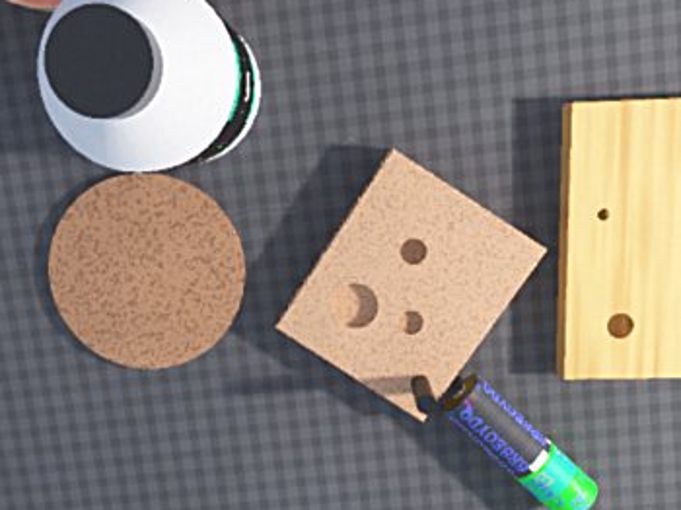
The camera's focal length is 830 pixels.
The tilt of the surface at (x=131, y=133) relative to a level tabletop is 55 deg.
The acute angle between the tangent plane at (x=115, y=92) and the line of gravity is 90 deg.
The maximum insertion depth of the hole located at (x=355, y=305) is 0.005 metres.
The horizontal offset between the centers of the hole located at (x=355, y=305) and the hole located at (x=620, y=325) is 0.107 metres.
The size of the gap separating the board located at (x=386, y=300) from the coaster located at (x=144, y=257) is 0.018 metres.
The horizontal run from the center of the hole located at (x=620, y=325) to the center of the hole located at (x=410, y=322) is 0.084 metres.
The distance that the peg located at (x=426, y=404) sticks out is 0.028 metres.
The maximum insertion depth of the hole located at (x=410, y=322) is 0.004 metres.
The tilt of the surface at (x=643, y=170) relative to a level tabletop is 0 deg.
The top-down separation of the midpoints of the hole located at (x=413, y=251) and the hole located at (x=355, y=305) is 0.032 metres.
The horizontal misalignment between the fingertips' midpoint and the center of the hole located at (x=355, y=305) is 0.015 metres.
